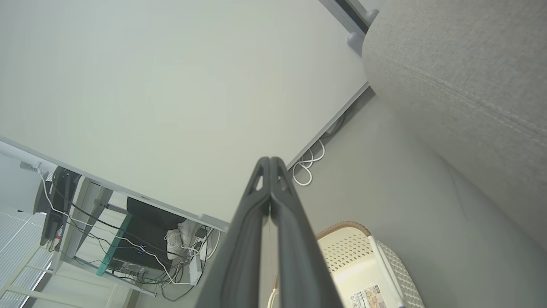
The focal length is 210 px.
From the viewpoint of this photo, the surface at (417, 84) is 24.5cm away.
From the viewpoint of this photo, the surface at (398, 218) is 50.8cm away.
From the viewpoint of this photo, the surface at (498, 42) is 16.1cm away.
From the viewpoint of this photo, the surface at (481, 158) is 19.0cm away.
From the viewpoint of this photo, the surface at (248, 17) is 57.6cm away.
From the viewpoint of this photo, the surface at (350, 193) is 66.2cm away.
